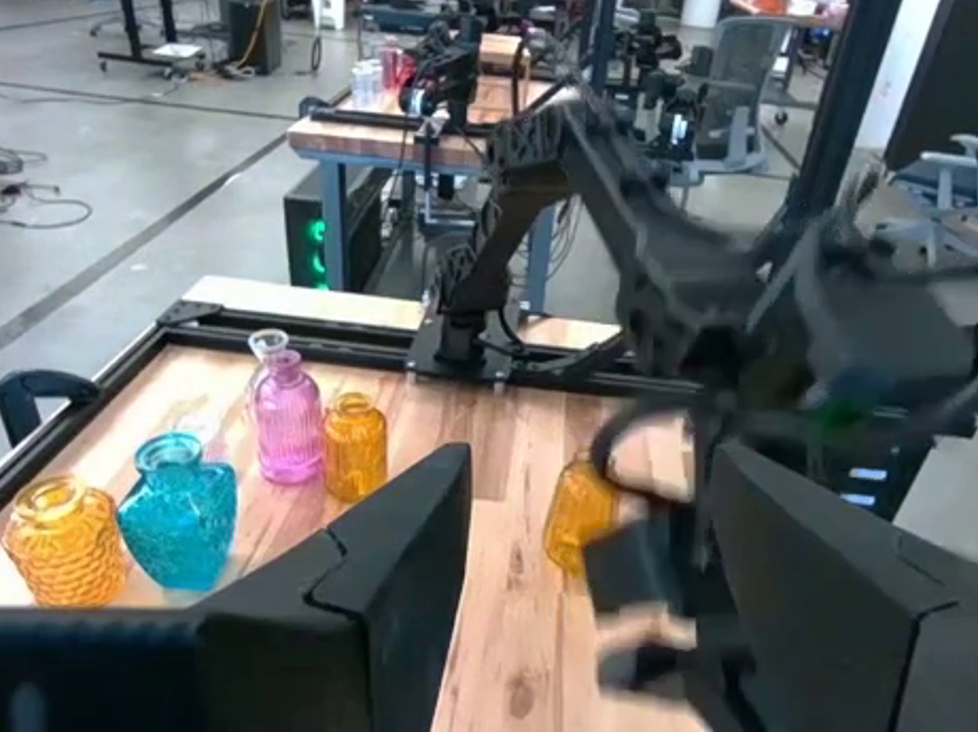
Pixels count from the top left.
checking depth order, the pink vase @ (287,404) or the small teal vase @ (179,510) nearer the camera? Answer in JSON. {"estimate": "small teal vase"}
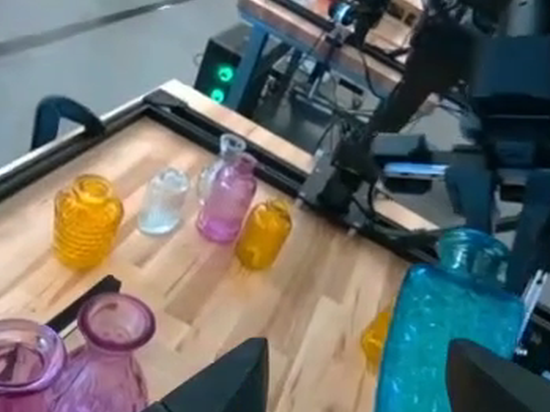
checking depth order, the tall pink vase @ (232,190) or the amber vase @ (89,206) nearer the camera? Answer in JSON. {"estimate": "amber vase"}
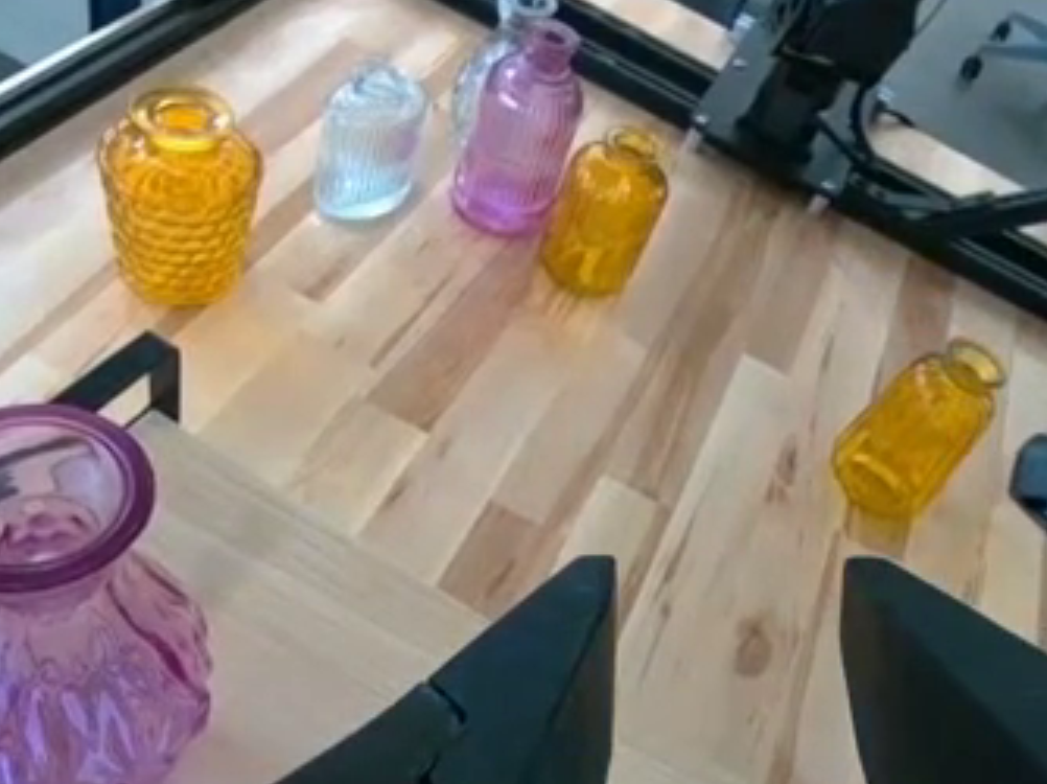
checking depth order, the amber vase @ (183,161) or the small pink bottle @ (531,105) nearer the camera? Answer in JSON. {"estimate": "amber vase"}
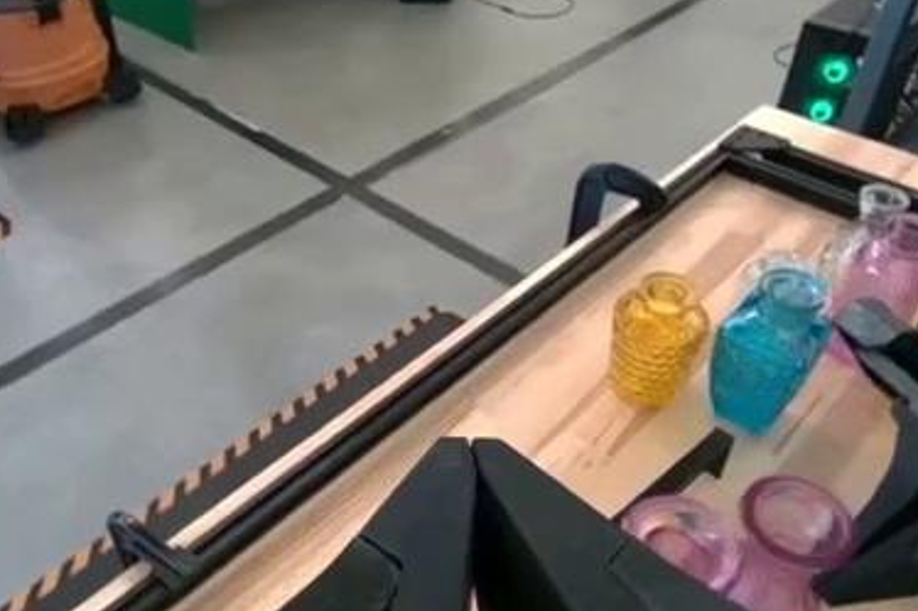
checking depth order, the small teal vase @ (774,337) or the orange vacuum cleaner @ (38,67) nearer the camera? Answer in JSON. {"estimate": "small teal vase"}
